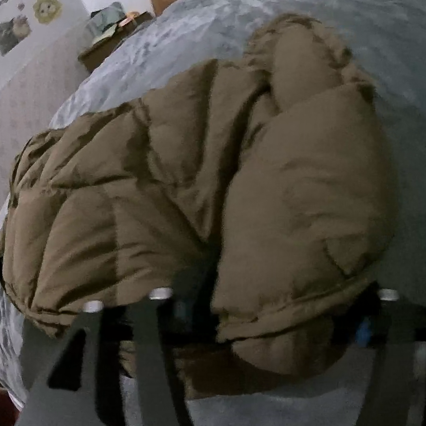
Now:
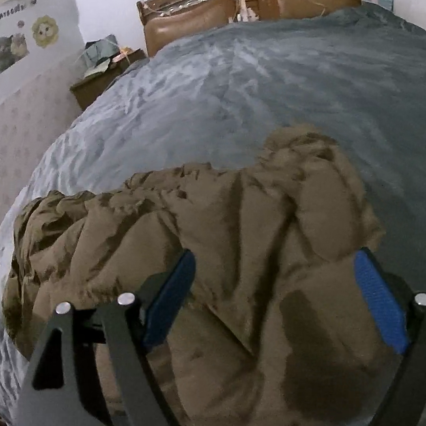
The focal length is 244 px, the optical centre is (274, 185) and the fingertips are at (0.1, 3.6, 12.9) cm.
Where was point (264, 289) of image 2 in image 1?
[229, 164]
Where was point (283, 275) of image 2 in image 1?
[248, 140]
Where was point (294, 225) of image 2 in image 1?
[266, 94]
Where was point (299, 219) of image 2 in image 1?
[271, 85]
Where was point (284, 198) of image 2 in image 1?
[258, 71]
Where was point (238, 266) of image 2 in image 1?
[203, 146]
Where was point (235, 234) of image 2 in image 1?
[203, 110]
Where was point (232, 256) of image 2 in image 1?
[196, 134]
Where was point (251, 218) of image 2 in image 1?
[221, 91]
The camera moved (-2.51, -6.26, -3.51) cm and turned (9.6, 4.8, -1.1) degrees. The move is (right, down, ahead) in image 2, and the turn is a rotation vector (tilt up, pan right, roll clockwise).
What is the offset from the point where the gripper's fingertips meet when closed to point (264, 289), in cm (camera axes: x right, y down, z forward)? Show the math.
In image 1: (229, 164)
Lens distortion: too large to triangulate
Depth by eye ≈ 15.2 cm
Right of the camera ≈ -0.6 cm
Down from the camera ≈ 6.9 cm
From the fingertips = (right, down, depth) − fingertips = (-0.6, 6.9, 15.2) − (0.1, 3.6, 12.9) = (-0.7, 3.3, 2.3) cm
Would the fingertips close on that exact spot? no
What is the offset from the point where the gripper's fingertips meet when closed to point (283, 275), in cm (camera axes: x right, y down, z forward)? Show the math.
In image 1: (248, 140)
Lens distortion: small
With the camera's turn undone = (248, 140) rotated by (-9.6, -4.8, 1.1) degrees = (228, 180)
Disparity in y = 180 − 275 = -95 px
Pixels from centre = 180 − 185 = -5 px
Depth = (focal length × move down − pixels from centre × move ahead) / disparity = (244 × (-6.26) − (-5) × (-3.51)) / (-95) = (-1527.44 − 17.55) / (-95) = -1544.99 / (-95) = 16.3 cm
Right of the camera ≈ 0.7 cm
Down from the camera ≈ 6.4 cm
From the fingertips = (right, down, depth) − fingertips = (0.7, 6.4, 16.3) − (0.1, 3.6, 12.9) = (0.6, 2.8, 3.4) cm
Would the fingertips close on that exact spot? no
